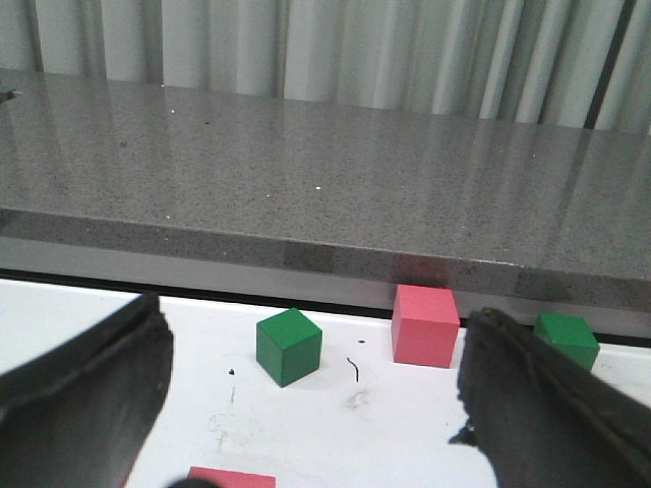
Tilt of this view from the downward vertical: 60 degrees
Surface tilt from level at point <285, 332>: 1 degree
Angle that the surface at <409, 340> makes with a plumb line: 1 degree
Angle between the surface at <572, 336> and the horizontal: 2 degrees
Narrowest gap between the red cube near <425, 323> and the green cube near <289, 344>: 3.1 in
